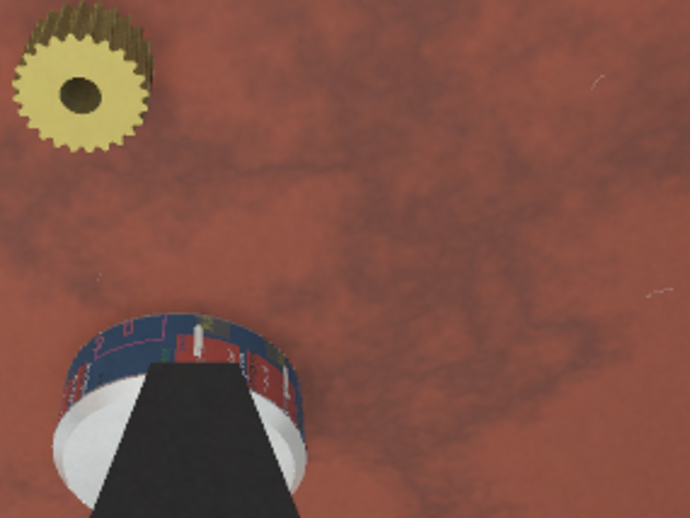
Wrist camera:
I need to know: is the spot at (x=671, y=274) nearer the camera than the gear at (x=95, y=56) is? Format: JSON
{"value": false}
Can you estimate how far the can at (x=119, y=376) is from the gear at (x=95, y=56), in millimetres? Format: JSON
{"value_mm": 107}
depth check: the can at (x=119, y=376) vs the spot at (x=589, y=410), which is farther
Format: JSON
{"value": "spot at (x=589, y=410)"}
